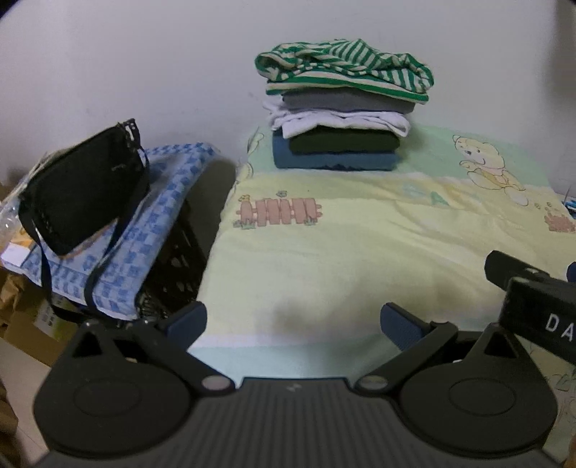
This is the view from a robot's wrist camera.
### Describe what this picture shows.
A gripper is in front of a cloth-covered surface with a pile of folded clothes at the back, and a black bag lies on a blue checked cloth to the left.

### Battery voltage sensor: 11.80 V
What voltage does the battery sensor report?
11.80 V

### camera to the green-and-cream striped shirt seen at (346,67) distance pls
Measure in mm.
332 millimetres

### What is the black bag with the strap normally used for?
It is normally used for carrying personal belongings.

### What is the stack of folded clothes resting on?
It is resting on a flat surface covered with a pale cloth that has cartoon prints.

